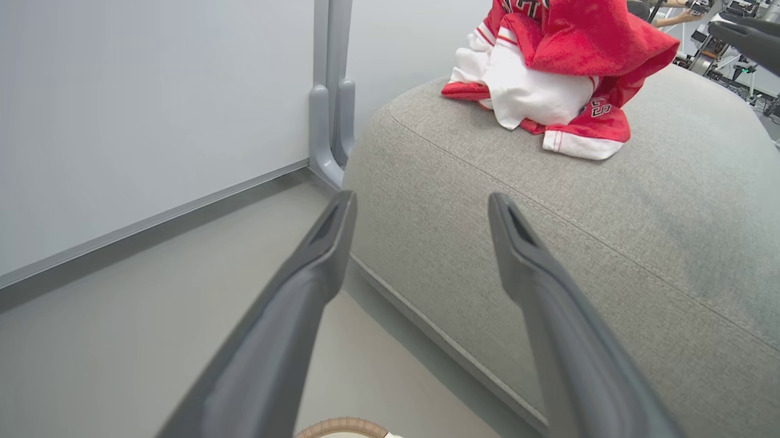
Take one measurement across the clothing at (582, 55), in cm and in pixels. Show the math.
Real span ≈ 18.7 cm
Endpoints: (492, 5), (639, 87)
Span in the image = √((639 − 492)² + (87 − 5)²) = 168 px
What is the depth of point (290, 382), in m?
0.064
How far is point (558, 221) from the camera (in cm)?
30.7
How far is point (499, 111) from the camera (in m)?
0.354
